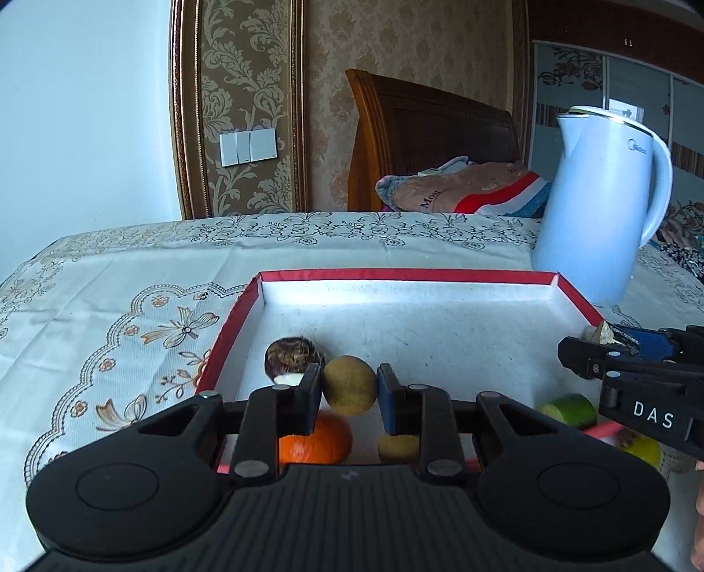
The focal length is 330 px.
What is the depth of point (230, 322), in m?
0.24
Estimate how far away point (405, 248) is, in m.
0.43
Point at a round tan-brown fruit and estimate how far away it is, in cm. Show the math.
Position in the image: (350, 385)
Edges: (350, 355), (350, 416)
Size in pixels = 416 - 355 = 61 px
Real size ~ 2.7 cm
Depth = focal length * real size / size in pixels = 330 * 2.7 / 61 = 14.6 cm
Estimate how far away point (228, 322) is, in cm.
23.4
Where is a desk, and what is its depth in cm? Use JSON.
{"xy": [132, 282], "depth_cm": 35.0}
